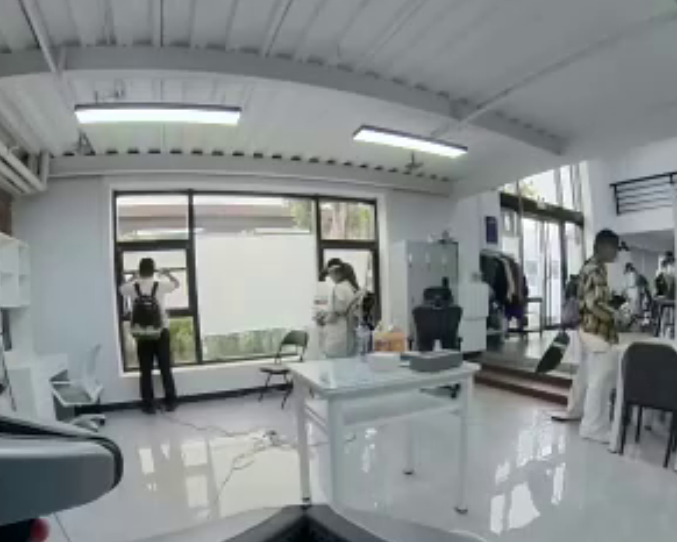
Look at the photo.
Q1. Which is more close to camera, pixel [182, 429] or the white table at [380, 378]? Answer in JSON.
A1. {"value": "white table at [380, 378]"}

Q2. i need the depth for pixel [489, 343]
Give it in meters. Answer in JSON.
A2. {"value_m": 5.53}

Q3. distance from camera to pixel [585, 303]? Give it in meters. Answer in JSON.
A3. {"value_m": 2.41}

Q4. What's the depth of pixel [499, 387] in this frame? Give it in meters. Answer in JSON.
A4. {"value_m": 3.95}

